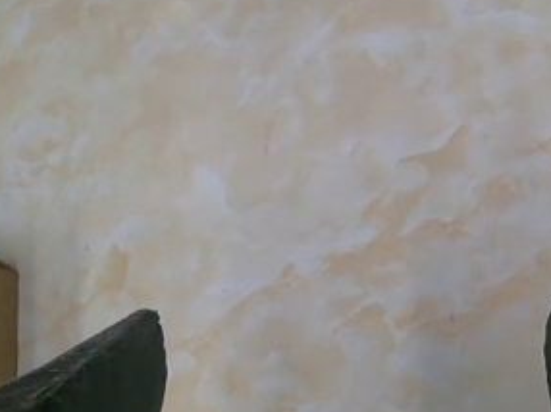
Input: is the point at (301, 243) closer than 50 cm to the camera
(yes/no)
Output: yes
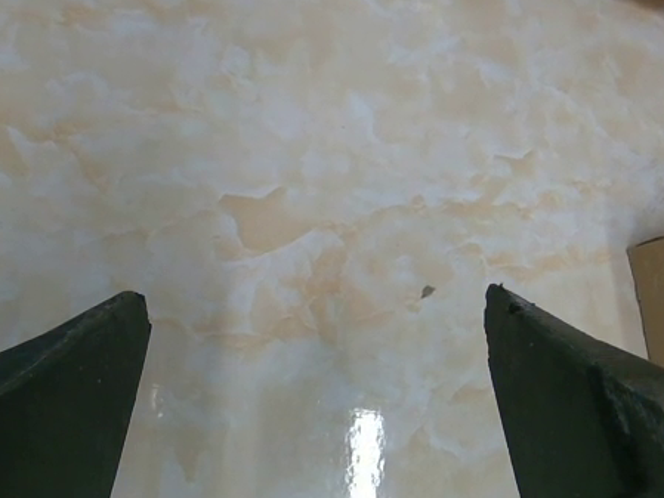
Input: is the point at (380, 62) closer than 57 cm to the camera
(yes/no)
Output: yes
